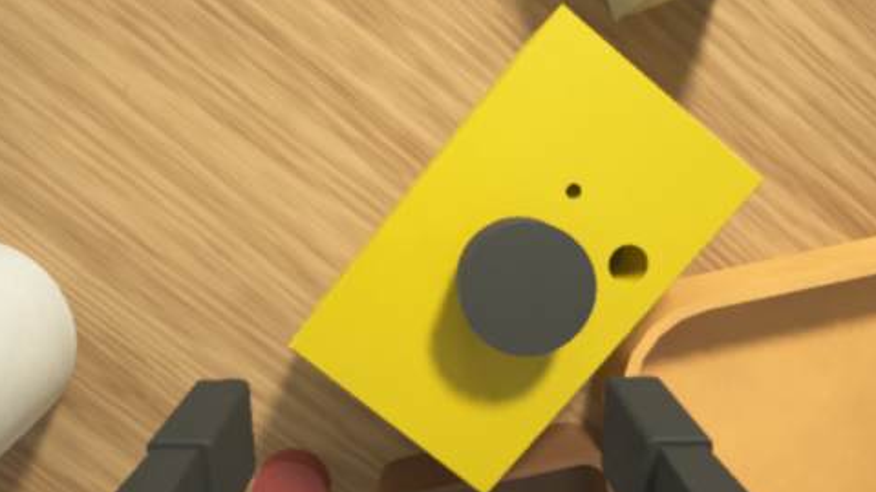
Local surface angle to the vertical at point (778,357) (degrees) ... 90
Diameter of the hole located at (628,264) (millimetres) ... 12
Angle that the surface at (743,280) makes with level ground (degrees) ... 89
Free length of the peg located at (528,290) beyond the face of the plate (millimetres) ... 17
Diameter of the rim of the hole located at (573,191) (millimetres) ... 5
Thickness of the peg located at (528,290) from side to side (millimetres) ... 37
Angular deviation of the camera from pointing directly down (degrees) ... 8
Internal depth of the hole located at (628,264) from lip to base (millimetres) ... 24
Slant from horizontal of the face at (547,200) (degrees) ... 0
